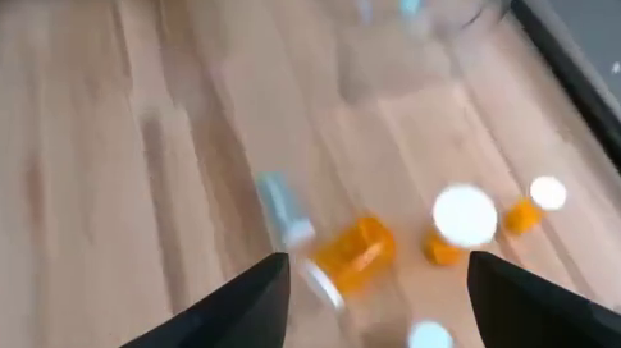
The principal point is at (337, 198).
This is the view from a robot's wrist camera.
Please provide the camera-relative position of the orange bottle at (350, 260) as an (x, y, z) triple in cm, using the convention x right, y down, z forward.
[0.4, 4.8, 31.0]

